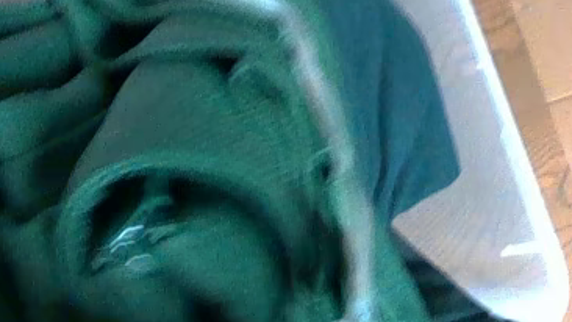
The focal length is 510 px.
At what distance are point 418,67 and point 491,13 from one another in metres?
0.550

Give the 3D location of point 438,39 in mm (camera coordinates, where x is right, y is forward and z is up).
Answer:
(84, 282, 67)

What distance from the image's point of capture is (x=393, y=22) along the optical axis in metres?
0.259

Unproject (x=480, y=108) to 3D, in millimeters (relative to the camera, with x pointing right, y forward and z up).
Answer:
(105, 278, 28)

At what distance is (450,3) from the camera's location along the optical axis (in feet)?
0.907

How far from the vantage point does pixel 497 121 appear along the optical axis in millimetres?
278

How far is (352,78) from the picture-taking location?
0.236 m

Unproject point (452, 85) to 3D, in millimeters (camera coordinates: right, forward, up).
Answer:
(91, 282, 42)

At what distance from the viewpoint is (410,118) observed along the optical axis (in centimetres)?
25.9

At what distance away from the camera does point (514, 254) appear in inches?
11.16

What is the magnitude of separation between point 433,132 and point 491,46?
502 mm

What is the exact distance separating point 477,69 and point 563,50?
1.942ft

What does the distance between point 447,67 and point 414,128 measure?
0.155 feet

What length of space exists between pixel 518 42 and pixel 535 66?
45mm

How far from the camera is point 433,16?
0.924ft

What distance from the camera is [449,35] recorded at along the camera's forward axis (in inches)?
11.00

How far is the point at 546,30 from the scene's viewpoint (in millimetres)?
774
